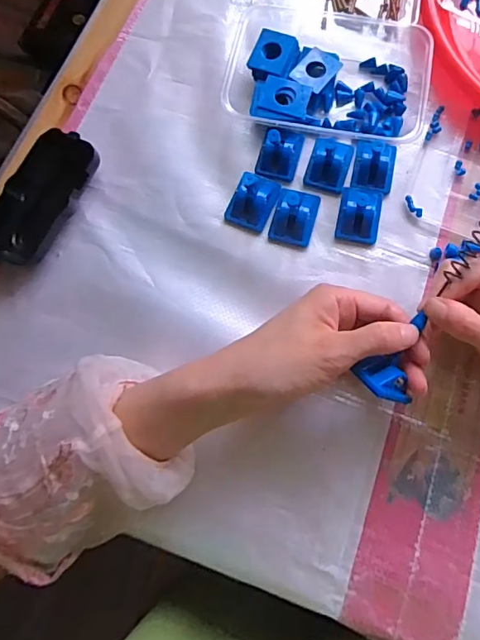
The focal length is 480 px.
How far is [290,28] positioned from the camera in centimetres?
40.1

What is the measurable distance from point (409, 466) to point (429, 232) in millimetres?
173

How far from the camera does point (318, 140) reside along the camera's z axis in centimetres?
38.5

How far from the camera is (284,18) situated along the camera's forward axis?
40.4 centimetres

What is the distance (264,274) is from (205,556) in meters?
0.188

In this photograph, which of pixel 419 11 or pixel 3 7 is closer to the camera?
pixel 419 11

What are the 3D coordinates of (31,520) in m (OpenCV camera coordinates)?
(-0.108, 0.102, 0.323)

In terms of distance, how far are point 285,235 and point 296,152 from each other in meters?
0.076

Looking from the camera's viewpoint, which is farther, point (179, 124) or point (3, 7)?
point (3, 7)

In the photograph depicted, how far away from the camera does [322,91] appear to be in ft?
1.243

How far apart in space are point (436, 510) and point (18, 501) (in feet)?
0.835

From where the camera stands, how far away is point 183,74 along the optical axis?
41.7cm

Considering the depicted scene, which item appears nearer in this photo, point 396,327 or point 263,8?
point 396,327

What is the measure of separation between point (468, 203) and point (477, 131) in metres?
0.070

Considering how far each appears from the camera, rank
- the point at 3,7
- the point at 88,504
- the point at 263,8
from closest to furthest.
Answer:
the point at 88,504 → the point at 263,8 → the point at 3,7

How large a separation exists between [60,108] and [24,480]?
0.300 m

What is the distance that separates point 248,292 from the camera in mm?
384

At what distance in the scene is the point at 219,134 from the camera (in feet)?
1.331

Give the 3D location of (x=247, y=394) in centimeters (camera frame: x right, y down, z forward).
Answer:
(0.7, 3.9, 30.0)

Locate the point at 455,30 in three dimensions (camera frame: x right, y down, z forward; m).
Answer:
(0.192, -0.260, 0.366)

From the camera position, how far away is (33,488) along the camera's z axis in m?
0.314

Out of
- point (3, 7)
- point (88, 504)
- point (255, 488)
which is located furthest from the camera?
point (3, 7)

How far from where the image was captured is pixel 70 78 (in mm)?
435
